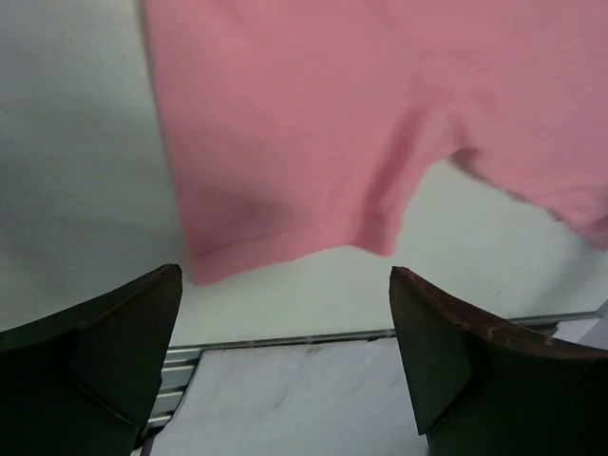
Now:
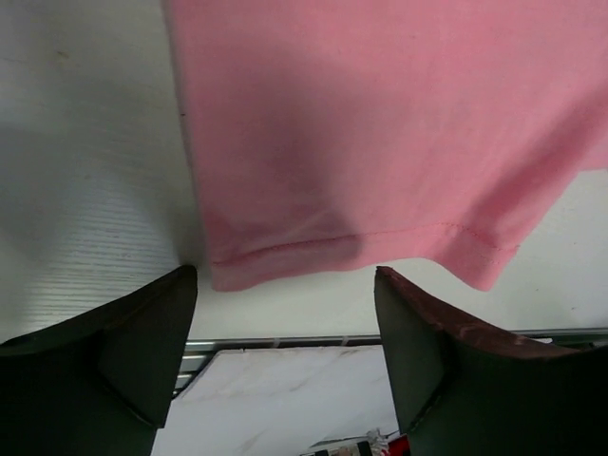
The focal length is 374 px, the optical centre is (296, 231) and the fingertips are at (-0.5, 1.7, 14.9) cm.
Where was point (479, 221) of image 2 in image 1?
[371, 208]
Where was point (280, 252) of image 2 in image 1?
[242, 245]
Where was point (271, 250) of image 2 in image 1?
[234, 244]
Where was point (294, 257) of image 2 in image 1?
[252, 249]
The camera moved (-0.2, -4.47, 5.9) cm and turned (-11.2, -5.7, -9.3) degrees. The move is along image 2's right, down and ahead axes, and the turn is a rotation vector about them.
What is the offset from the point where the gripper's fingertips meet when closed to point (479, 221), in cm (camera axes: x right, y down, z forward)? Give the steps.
Same point in image 1: (371, 208)
Lens distortion: small
Without the rotation = (371, 208) rotated by (11.2, 5.7, 9.3) degrees = (422, 148)
Disparity in y = 148 − 221 = -73 px
Pixels from centre = 148 − 231 = -83 px
Depth = (focal length × move down − pixels from centre × move ahead) / disparity = (374 × (-4.47) − (-83) × 5.9) / (-73) = (-1671.78 − (-489.7)) / (-73) = -1182.08 / (-73) = 16.2 cm
Right of the camera = (x − centre x) × depth / focal length = (479 − 296) × 16.2 / 374 = 7.9 cm
Down from the camera = (y − centre y) × depth / focal length = (221 − 231) × 16.2 / 374 = -0.4 cm
From the fingertips = (right, down, depth) − fingertips = (7.9, -0.4, 16.2) − (-0.5, 1.7, 14.9) = (8.4, -2.1, 1.3) cm
Is that point where the fingertips would close? no
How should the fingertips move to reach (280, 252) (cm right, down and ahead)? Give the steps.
Same point in image 1: (242, 245)
Lens distortion: small
Without the rotation = (242, 245) rotated by (11.2, 5.7, 9.3) degrees = (283, 166)
Disparity in y = 166 − 252 = -86 px
Pixels from centre = 166 − 231 = -65 px
Depth = (focal length × move down − pixels from centre × move ahead) / disparity = (374 × (-4.47) − (-65) × 5.9) / (-86) = (-1671.78 − (-383.5)) / (-86) = -1288.28 / (-86) = 15.0 cm
Right of the camera = (x − centre x) × depth / focal length = (280 − 296) × 15.0 / 374 = -0.6 cm
Down from the camera = (y − centre y) × depth / focal length = (252 − 231) × 15.0 / 374 = 0.8 cm
From the fingertips = (right, down, depth) − fingertips = (-0.6, 0.8, 15.0) − (-0.5, 1.7, 14.9) = (-0.1, -0.9, 0.1) cm
Is that point where the fingertips would close? maybe
